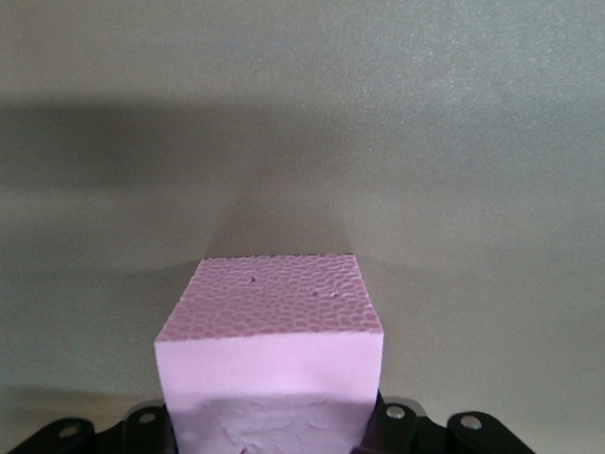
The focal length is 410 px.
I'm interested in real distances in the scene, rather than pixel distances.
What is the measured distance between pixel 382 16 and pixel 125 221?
118 mm

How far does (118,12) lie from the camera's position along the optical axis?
134 millimetres

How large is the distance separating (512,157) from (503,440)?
0.097m

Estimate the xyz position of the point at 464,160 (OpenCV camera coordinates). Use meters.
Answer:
(0.060, -0.025, 0.149)

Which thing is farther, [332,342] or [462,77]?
[462,77]

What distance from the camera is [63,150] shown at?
0.148 m

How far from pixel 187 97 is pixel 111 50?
0.029m

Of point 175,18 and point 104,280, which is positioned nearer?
point 175,18

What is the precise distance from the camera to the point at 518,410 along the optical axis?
0.183m

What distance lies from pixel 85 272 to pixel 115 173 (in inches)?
1.71

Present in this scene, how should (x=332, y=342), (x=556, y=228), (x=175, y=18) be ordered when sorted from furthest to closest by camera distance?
1. (x=556, y=228)
2. (x=175, y=18)
3. (x=332, y=342)

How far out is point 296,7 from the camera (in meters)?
0.133

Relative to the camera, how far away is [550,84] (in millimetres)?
141

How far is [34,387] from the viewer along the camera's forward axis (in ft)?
0.590

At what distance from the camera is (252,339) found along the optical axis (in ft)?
0.330

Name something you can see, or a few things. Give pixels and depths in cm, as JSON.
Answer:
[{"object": "pink block", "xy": [269, 368], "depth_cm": 10.3}]

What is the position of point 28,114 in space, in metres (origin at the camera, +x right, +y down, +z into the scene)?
(-0.097, -0.040, 0.144)

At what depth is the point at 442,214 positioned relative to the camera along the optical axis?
6.12 inches
